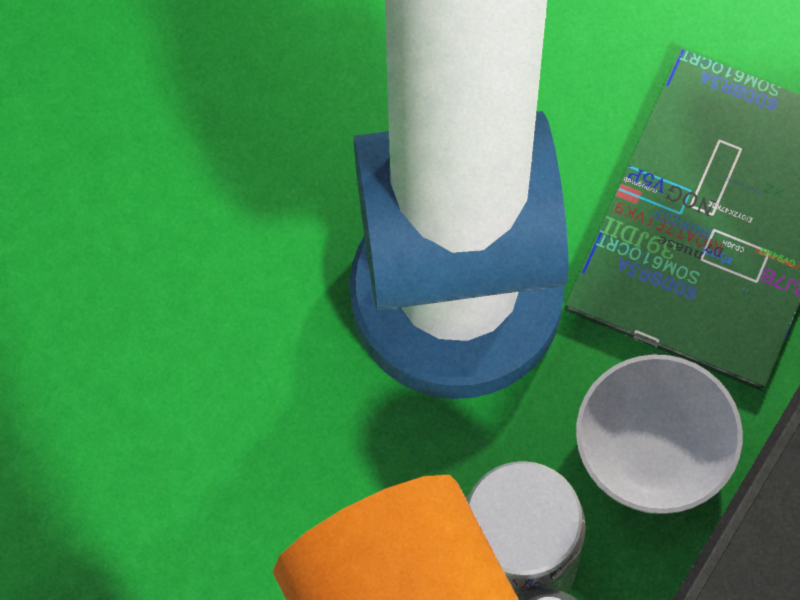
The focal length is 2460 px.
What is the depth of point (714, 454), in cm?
159.7
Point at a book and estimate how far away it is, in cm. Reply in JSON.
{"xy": [705, 225], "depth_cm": 165.2}
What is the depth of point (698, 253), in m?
1.645
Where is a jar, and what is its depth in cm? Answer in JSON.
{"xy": [531, 524], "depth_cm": 148.0}
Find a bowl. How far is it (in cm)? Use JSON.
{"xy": [659, 434], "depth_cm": 160.8}
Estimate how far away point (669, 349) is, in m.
1.631
